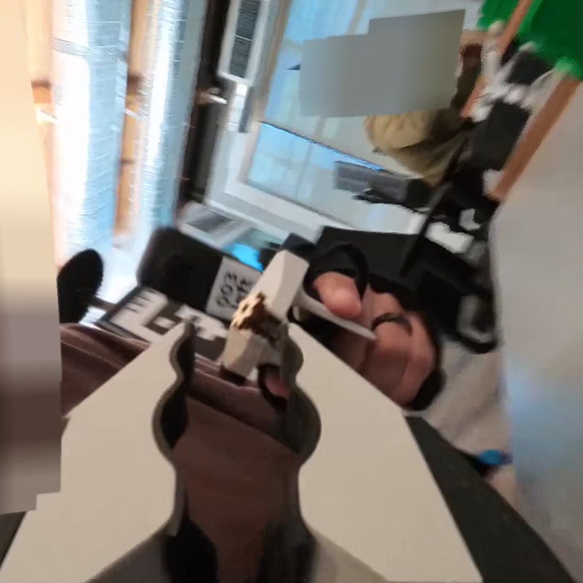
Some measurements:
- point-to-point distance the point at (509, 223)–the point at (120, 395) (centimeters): 61.0
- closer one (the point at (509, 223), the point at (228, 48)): point at (509, 223)
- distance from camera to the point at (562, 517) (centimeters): 18.8
